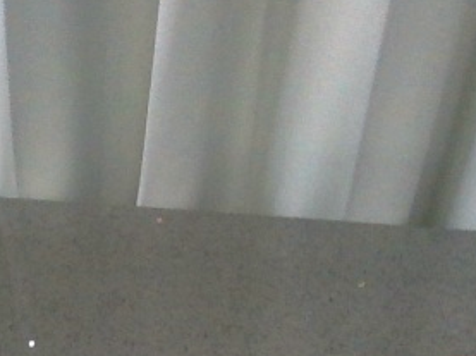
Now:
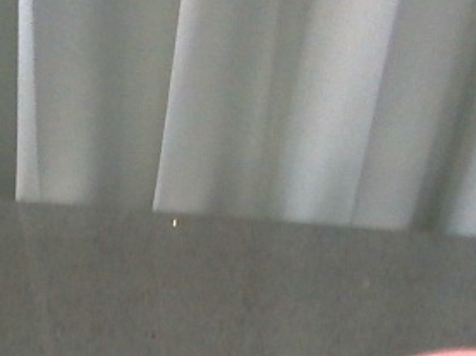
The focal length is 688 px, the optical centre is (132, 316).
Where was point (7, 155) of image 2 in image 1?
out of view
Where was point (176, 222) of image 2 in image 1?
[161, 219]
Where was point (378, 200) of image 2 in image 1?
[374, 194]
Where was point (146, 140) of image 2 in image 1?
[129, 132]
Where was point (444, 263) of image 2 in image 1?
[444, 262]
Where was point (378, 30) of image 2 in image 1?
[373, 12]
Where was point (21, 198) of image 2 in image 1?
out of view
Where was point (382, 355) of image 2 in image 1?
out of view
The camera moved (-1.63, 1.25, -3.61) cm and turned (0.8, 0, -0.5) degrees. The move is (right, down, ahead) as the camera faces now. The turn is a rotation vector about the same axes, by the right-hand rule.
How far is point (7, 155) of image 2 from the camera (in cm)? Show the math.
In image 1: out of view, so can't triangulate
Depth by eye ≈ 74.9 cm
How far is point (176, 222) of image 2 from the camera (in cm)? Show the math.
In image 1: (161, 219)
Lens distortion: small
With the camera's turn undone = (161, 219) rotated by (-0.8, 0, 0.5) degrees = (162, 229)
Parallax in x = 162 - 176 = -14 px
Pixels from centre = 162 - 132 = 30 px
Depth = (focal length * move right - pixels from centre * move ahead) / parallax = (688 * (-1.63) - 30 * (-3.61)) / (-14) = (-1121.44 - (-108.3)) / (-14) = -1013.14 / (-14) = 72.4 cm
